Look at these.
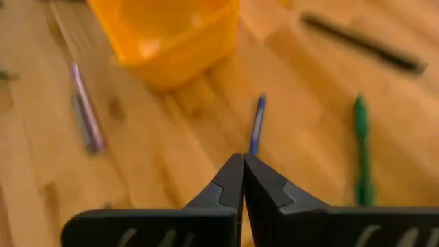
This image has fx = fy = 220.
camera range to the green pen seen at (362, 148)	0.21 m
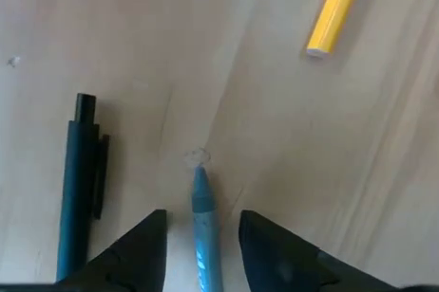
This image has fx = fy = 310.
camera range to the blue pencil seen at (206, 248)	0.10 m
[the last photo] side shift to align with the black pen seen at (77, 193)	0.04 m left
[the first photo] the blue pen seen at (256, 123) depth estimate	0.23 m
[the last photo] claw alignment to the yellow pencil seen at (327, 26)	0.03 m right, 0.07 m up
